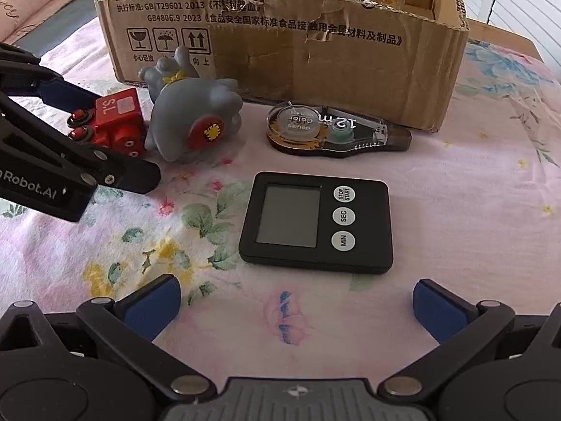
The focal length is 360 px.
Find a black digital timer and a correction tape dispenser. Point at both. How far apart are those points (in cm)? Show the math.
Black digital timer: pixel (314, 223), depth ~ 16.7 cm
Correction tape dispenser: pixel (334, 131), depth ~ 20.8 cm
Gap across the image ~ 5.2 cm
Depth gap = 20.8 - 16.7 = 4.1 cm
Distance = sqrt(gap across the image**2 + depth gap**2) = sqrt(5.2**2 + 4.1**2) = 6.6 cm
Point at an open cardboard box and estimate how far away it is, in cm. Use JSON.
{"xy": [290, 58], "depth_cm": 20.5}
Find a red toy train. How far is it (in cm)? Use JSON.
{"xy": [116, 118], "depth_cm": 18.7}
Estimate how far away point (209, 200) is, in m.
0.185
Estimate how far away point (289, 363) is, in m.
0.132
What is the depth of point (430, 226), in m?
0.175
